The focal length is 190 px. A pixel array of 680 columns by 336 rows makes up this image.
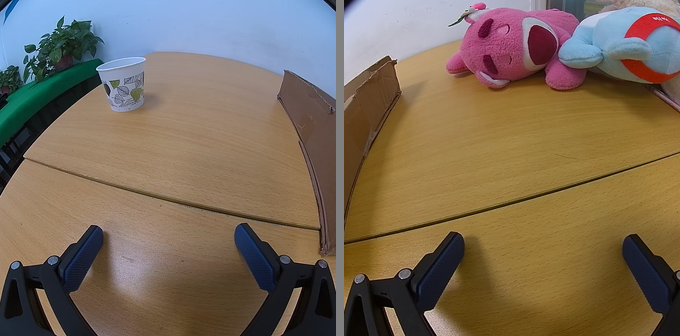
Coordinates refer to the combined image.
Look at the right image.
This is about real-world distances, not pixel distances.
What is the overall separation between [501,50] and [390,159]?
17.9cm

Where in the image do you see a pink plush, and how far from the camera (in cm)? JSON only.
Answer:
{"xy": [511, 50], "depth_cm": 19.4}

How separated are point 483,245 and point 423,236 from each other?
4.8cm

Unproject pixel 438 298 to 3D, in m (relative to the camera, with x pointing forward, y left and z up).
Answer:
(0.071, 0.039, -0.062)

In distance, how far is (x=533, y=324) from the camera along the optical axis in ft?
0.26

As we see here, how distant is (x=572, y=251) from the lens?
0.339ft

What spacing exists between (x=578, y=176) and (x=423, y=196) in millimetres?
128

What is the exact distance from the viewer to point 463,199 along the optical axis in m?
0.14

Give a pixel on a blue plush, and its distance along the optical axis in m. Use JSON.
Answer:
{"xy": [639, 44], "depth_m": 0.106}

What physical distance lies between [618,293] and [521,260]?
0.06 m

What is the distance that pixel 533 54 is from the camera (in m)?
0.20

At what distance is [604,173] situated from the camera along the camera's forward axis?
13.7 centimetres

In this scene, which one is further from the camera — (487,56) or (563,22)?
(563,22)

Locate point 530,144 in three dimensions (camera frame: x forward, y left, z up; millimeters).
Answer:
(167, -16, 21)

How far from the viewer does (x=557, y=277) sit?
0.310 ft

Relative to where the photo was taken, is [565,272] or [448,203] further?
[448,203]

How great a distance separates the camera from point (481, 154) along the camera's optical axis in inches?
6.56

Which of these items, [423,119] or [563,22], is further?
[563,22]

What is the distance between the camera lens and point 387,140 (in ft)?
0.69
